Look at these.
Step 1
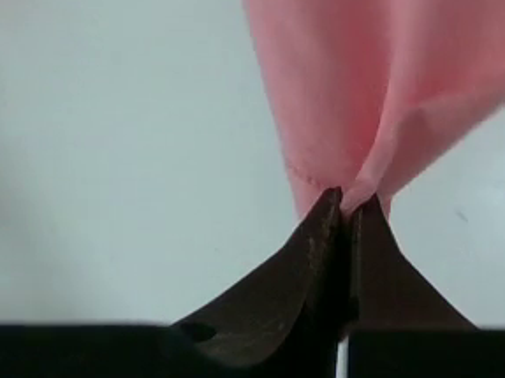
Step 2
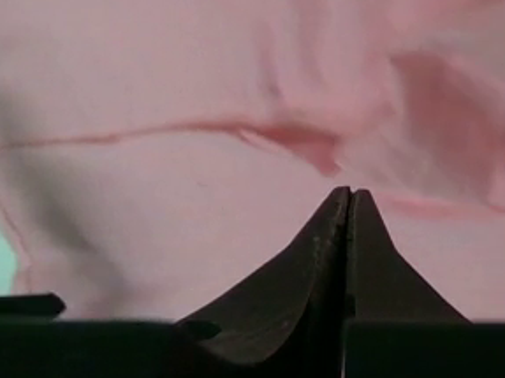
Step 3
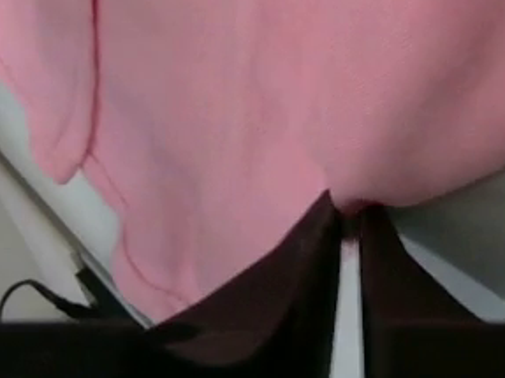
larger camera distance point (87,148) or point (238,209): point (87,148)
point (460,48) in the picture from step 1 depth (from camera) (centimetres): 20.8
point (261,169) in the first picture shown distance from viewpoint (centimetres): 35.7
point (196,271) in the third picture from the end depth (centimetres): 44.3
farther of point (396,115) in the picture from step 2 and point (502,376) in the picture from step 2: point (396,115) in the picture from step 2
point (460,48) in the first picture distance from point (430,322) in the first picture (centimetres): 14.8
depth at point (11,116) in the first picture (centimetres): 53.7
